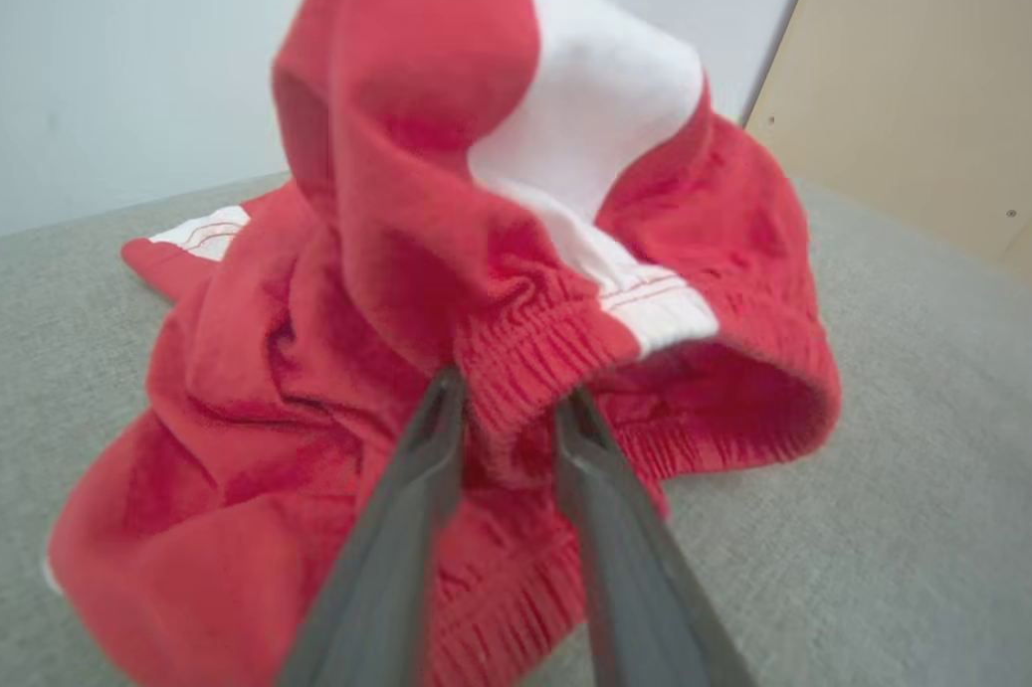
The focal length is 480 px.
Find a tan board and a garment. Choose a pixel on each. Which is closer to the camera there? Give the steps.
Tan board: at (940, 99), depth ≈ 73.7 cm
Garment: at (529, 229), depth ≈ 9.8 cm
Depths: 9.8 < 73.7
Answer: garment
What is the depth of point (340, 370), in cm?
12.1
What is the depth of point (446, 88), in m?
0.085
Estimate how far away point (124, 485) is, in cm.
11.3
